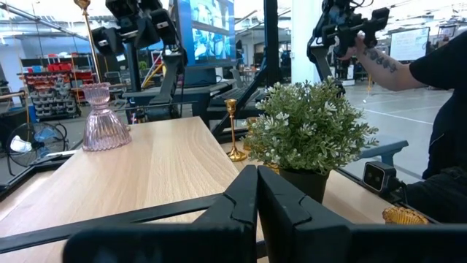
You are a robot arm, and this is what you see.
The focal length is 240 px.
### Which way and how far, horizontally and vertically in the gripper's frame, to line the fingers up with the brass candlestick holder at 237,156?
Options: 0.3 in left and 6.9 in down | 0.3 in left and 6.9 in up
0.3 in left and 6.9 in down

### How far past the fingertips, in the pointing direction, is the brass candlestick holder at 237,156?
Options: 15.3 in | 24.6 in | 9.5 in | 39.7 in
15.3 in

